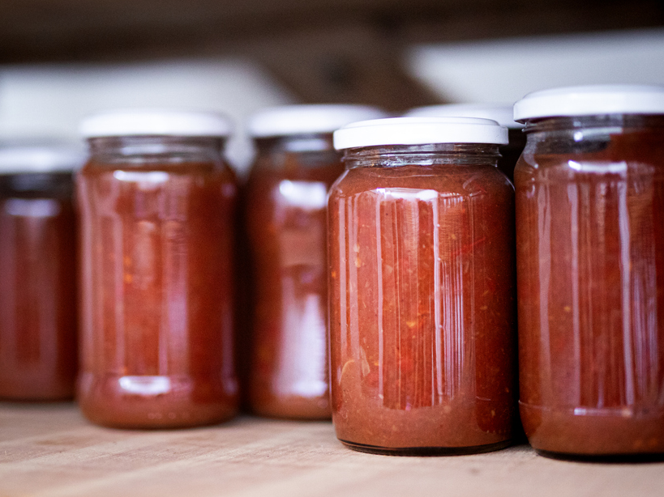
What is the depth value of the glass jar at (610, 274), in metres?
0.544 m

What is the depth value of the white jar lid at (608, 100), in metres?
0.545 m

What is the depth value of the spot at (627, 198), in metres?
0.543 m

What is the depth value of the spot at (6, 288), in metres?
0.722 m

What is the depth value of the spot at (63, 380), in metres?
0.719 m

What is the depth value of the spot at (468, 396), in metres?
0.571 m

